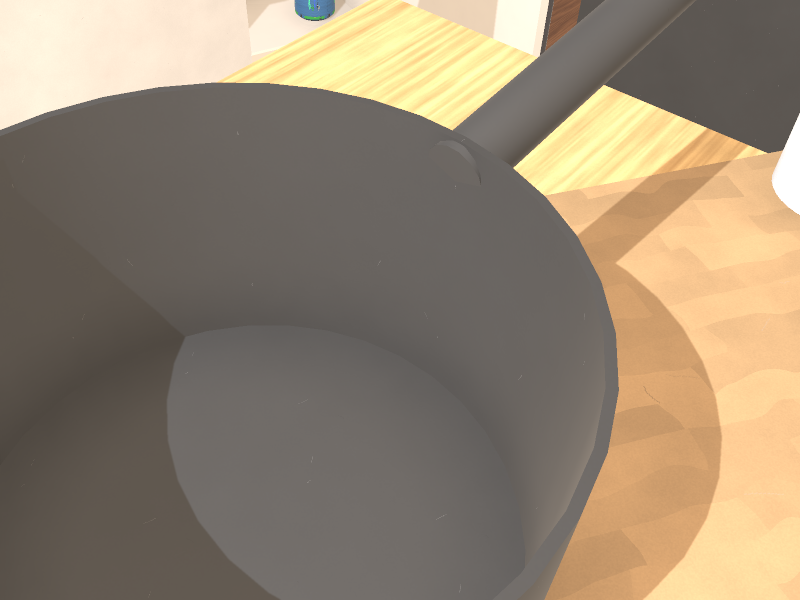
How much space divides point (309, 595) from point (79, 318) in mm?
130

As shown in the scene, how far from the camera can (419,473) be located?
29.8 centimetres

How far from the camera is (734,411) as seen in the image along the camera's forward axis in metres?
0.327

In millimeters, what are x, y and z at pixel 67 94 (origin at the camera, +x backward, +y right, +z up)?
(-586, -235, 145)

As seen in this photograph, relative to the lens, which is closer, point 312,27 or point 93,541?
point 93,541

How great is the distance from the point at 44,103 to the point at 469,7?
829 mm

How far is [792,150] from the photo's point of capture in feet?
1.335

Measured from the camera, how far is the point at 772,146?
0.797 metres

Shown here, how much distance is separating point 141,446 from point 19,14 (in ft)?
1.180

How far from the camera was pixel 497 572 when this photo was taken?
0.273 m

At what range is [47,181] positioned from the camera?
263 mm

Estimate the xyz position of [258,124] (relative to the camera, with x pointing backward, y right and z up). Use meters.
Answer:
(-0.276, -0.047, 0.058)

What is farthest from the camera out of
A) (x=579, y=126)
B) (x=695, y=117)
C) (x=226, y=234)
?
(x=695, y=117)

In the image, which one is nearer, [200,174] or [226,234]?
[200,174]

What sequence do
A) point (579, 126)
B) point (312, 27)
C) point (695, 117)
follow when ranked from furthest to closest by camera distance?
1. point (312, 27)
2. point (695, 117)
3. point (579, 126)

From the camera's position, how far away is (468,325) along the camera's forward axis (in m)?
0.293

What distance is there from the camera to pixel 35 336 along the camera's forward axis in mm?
291

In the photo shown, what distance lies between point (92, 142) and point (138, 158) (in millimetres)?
16

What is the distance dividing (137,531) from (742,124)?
71.7 cm

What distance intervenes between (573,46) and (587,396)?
0.126 m

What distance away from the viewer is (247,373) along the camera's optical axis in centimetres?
32.7

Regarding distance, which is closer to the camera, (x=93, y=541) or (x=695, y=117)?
(x=93, y=541)

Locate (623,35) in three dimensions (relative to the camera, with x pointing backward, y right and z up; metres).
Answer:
(-0.278, 0.075, 0.089)
